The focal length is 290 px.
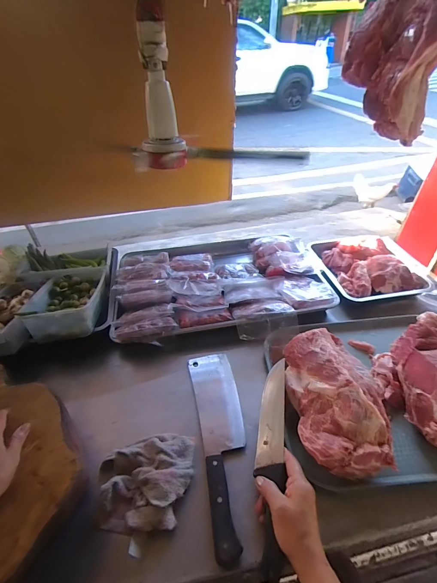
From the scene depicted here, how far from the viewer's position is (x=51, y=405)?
49.4 centimetres

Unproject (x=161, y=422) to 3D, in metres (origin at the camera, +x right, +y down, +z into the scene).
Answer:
(-0.115, 0.266, 0.587)

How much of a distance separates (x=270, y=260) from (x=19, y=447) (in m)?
0.694

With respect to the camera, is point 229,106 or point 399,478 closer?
point 399,478

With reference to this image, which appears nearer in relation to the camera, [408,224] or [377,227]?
[408,224]

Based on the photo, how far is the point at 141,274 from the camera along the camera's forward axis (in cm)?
80.5

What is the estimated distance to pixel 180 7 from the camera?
2.678 ft

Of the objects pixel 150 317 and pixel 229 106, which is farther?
pixel 229 106

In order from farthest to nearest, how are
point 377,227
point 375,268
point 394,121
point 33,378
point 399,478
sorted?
1. point 377,227
2. point 375,268
3. point 33,378
4. point 394,121
5. point 399,478

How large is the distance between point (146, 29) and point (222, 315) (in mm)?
555

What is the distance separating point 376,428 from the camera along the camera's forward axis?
17.88 inches

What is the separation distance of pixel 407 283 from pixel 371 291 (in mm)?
107

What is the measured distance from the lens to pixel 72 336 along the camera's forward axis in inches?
26.00

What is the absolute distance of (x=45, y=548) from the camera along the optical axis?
0.434 m

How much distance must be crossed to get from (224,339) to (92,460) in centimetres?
37.8

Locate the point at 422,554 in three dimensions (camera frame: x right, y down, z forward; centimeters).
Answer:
(65.9, 84.9, 93.4)

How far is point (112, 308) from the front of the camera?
757mm

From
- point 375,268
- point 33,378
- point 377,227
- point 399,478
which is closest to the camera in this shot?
point 399,478

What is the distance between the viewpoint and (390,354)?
0.618m

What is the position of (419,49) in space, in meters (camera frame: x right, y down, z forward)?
(0.308, -0.371, 0.444)

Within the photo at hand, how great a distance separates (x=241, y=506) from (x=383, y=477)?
235mm

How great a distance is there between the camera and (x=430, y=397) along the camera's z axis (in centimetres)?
49.4

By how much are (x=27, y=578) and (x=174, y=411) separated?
0.302 meters
